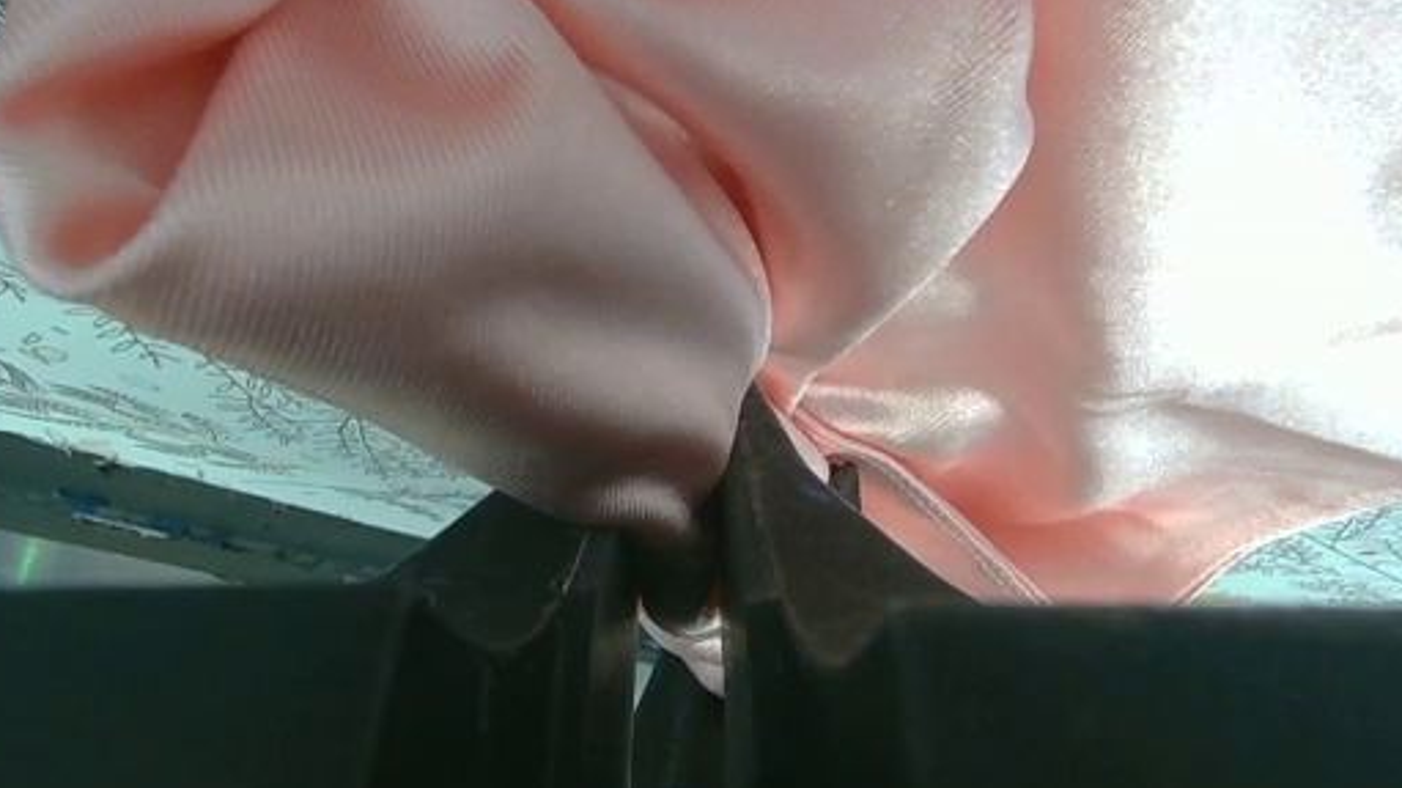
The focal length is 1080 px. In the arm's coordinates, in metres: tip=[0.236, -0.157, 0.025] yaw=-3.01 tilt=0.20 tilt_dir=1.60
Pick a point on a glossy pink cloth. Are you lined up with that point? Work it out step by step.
Glossy pink cloth: at (1002, 28)
Spot straight below the gripper: (679, 315)
Offset right in the image ≈ 0.030 m
Offset up in the image ≈ 0.062 m
Image right, in the arm's axes = (cos(yaw), sin(yaw)) = (cos(-3.01), sin(-3.01)) = (-0.991, -0.131)
Image up, in the arm's axes = (-sin(yaw), cos(yaw)) = (0.131, -0.991)
Move = offset right × image right + offset up × image up = 0.030 × (-0.991, -0.131) + 0.062 × (0.131, -0.991) = (-0.022, -0.065) m
Target = tip + move = (0.236, -0.157) + (-0.022, -0.065) = (0.214, -0.222) m
Length of the move = √((-0.022)² + (-0.065)²) = 0.069 m
Lined up (within 0.02 m)? 0.069 ≥ 0.02, so no
